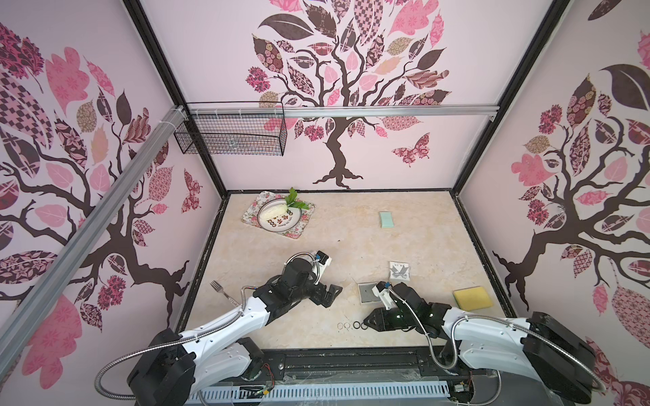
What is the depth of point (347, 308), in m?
0.869
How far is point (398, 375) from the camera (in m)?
0.736
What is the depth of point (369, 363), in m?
0.767
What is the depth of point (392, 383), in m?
0.729
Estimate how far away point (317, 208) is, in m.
1.155
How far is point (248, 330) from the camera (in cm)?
53.4
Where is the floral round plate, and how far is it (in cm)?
(275, 215), 109.6 cm
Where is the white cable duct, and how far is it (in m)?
(349, 391), 0.713 m
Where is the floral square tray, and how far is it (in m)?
(270, 211), 1.082 m
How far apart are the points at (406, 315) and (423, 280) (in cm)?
26.9
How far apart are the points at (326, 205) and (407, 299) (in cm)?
62.6
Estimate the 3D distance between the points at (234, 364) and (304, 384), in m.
0.249
